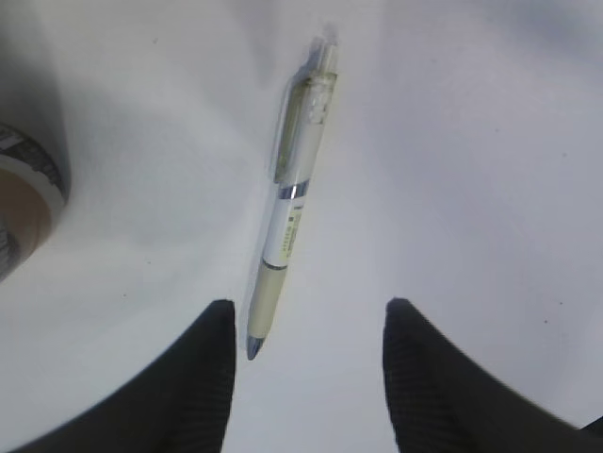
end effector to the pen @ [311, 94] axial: 0.076 m
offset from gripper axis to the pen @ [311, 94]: Right by 0.001 m / up by 0.051 m
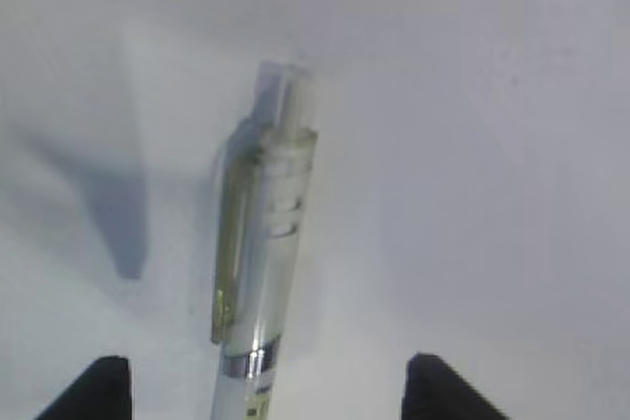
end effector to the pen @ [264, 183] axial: 0.017 m
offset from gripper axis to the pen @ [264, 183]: Left by 0.001 m / up by 0.035 m
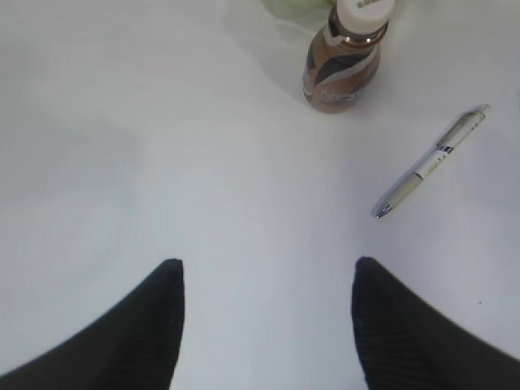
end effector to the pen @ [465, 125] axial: 0.268 m
